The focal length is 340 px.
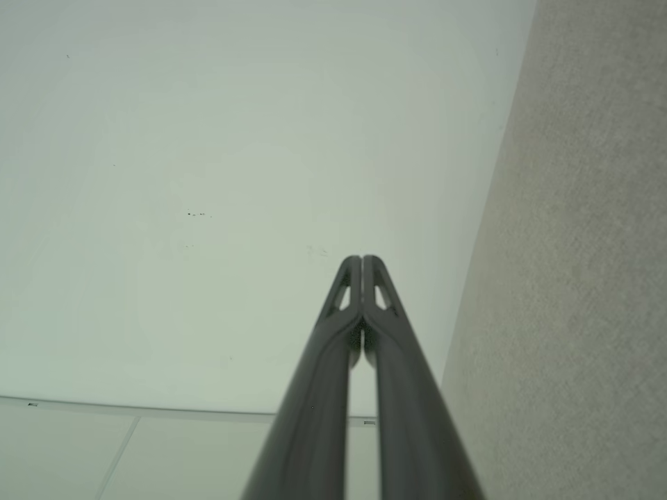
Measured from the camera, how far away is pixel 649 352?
15.3 cm

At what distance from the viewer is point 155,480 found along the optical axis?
2.458 feet

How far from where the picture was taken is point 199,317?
0.817m

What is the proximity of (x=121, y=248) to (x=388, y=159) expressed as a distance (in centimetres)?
56.5

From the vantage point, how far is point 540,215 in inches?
10.24

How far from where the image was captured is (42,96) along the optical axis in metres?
0.562

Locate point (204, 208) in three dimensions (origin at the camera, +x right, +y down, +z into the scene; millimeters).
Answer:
(-243, -79, 662)

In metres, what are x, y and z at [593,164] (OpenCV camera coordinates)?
(0.160, -0.053, 0.195)

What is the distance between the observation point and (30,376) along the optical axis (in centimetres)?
94.5

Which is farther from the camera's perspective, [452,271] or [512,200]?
[452,271]

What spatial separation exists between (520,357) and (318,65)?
1.572 ft

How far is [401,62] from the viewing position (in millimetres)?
501

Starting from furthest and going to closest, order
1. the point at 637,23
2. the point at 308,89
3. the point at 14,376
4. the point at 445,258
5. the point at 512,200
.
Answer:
the point at 14,376 > the point at 445,258 > the point at 308,89 > the point at 512,200 > the point at 637,23

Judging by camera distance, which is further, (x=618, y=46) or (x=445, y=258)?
(x=445, y=258)

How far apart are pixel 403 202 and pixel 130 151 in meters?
0.489

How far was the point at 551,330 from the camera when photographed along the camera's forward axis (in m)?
0.240

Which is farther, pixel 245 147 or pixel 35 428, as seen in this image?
pixel 35 428

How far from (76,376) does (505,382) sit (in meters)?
1.064

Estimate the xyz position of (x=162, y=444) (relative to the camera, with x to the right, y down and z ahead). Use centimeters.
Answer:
(-40.1, 45.6, 82.1)

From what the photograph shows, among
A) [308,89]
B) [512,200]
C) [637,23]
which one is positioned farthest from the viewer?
[308,89]

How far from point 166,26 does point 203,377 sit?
2.598ft

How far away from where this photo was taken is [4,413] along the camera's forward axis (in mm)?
861

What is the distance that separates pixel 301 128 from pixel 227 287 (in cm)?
38.3
